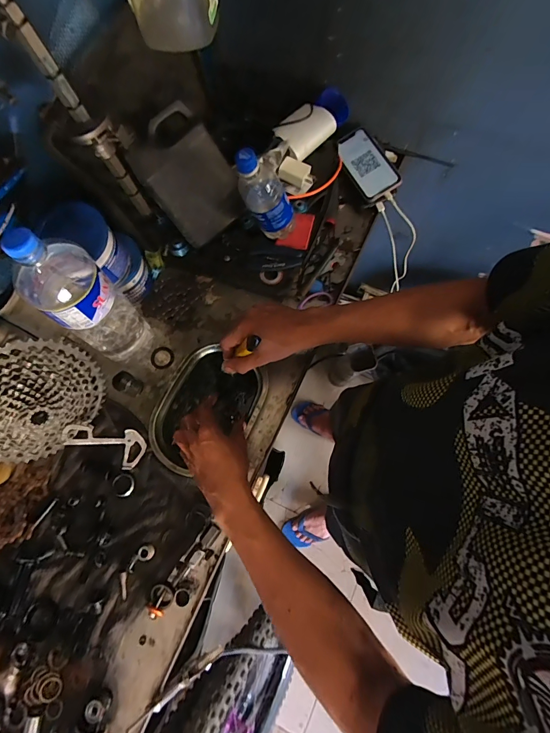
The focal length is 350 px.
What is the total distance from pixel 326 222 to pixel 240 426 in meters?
0.42

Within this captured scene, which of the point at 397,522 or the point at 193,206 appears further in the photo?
the point at 193,206

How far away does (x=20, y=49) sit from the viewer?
12.99 inches

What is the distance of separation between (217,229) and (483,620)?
0.59m

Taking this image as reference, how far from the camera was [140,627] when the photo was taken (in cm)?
51.7

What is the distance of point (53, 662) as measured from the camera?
19.54 inches

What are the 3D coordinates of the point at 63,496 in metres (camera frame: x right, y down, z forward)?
(-0.337, 0.203, 0.557)

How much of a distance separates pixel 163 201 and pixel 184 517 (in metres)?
0.49

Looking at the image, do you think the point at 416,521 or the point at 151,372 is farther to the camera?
the point at 151,372

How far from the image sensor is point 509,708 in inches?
7.89

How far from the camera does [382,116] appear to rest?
25.63 inches

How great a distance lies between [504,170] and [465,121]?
0.14 metres

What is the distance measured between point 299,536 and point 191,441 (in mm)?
998

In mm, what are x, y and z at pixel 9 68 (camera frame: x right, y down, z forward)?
(-272, -306, 334)

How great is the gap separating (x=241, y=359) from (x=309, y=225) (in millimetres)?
282

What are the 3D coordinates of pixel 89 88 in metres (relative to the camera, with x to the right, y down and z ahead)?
(-0.250, -0.374, 0.444)

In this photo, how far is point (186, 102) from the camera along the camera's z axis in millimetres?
600

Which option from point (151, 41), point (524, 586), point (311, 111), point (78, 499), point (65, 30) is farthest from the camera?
point (311, 111)

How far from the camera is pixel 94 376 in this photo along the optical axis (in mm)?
555

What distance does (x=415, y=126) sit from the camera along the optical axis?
0.65 meters

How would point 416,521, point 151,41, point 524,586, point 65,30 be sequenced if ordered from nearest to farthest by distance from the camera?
1. point 524,586
2. point 151,41
3. point 416,521
4. point 65,30

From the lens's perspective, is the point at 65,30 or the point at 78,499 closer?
the point at 65,30

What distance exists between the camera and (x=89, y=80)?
0.44m
